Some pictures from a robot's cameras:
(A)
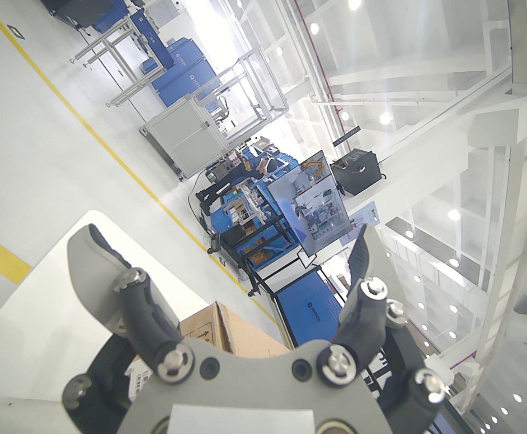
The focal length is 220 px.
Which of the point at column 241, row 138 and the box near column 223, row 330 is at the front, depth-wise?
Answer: That would be the box near column 223, row 330.
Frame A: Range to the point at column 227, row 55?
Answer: Maybe 6.25 m.
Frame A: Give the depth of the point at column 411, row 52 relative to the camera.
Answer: Close to 3.87 m.
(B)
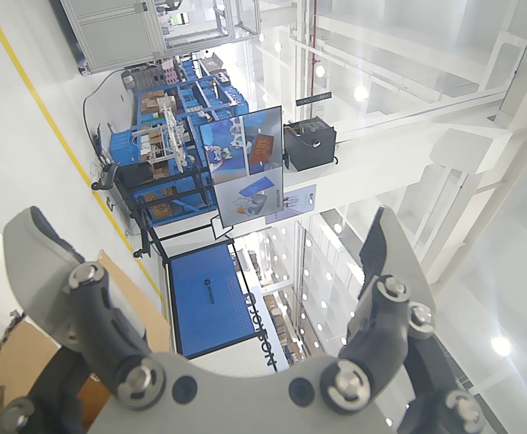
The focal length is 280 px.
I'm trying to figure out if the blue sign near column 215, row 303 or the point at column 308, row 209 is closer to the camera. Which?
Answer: The blue sign near column 215, row 303 sits closer.
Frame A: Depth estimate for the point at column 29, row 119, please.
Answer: Around 1.22 m.
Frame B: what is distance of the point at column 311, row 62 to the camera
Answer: Its depth is about 6.48 m.
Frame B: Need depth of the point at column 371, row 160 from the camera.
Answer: 3.43 m from the camera.
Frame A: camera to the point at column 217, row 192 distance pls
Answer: Approximately 3.79 m.
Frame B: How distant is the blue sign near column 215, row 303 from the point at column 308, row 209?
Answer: It comes to 1.60 m.
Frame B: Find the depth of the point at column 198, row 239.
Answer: 3.36 m, roughly.
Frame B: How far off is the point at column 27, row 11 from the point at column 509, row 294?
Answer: Close to 6.76 m.
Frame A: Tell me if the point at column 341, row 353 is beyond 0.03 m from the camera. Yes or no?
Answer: Yes.
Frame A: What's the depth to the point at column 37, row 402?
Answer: Looks like 0.20 m.
